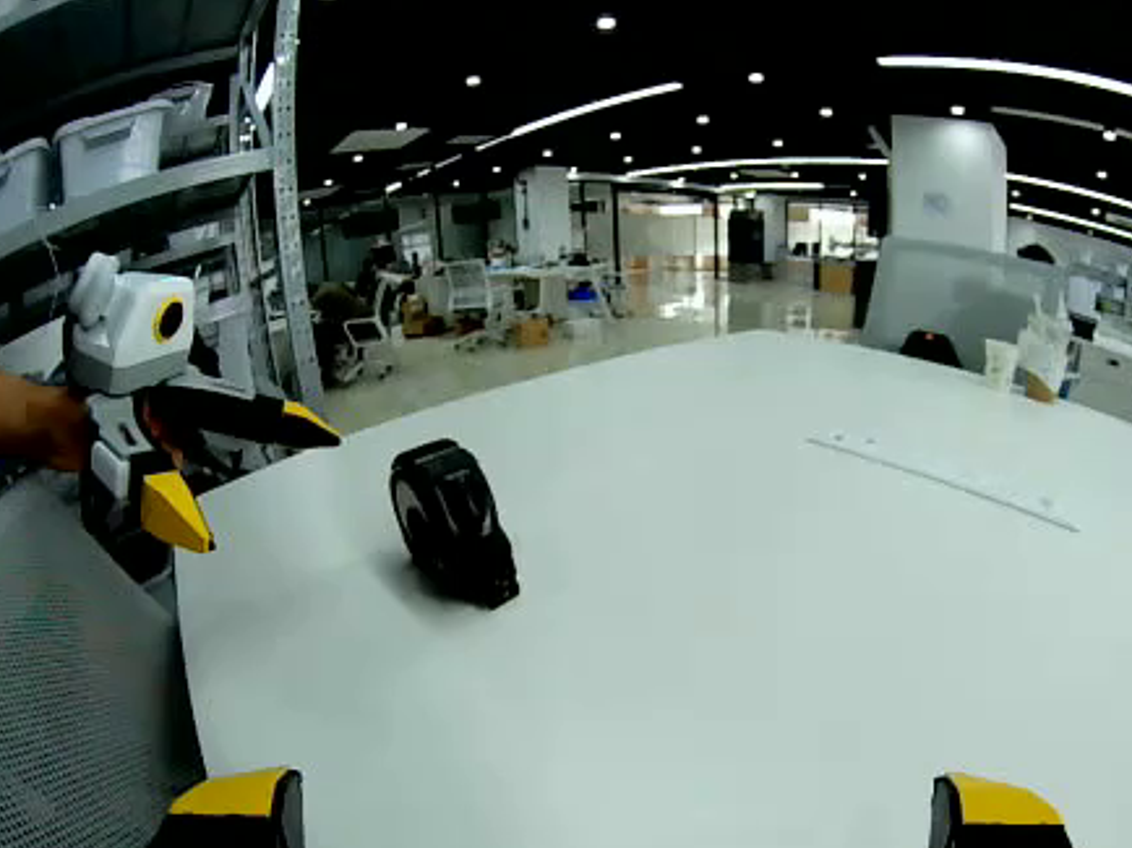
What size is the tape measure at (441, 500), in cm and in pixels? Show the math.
True span ≈ 10.4 cm
Endpoints: (422, 444), (478, 605)
Span in the image = √((478 − 422)² + (605 − 444)²) = 170 px
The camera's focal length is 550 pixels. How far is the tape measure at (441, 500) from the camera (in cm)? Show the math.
Depth = focal length × true span ÷ span in the image = 550 × 10.4 ÷ 170 = 33.6 cm
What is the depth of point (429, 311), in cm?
473.8
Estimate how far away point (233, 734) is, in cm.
22.3
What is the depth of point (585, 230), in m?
5.051
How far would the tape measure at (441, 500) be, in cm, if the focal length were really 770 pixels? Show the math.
Depth = focal length × true span ÷ span in the image = 770 × 10.4 ÷ 170 = 47.1 cm
